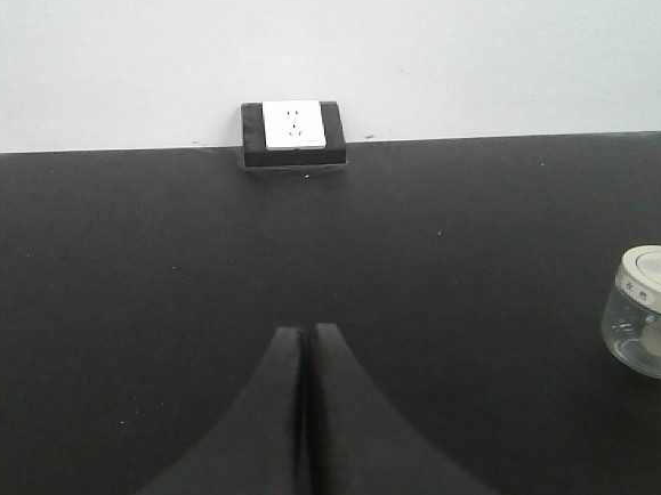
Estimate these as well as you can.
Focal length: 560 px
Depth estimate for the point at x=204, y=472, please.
About 68 millimetres.

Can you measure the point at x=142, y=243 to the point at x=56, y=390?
Approximately 216 millimetres.

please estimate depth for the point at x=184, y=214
The camera is 664 millimetres from the point at x=184, y=214.

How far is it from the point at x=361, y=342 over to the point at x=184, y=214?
Around 299 millimetres, point to point.

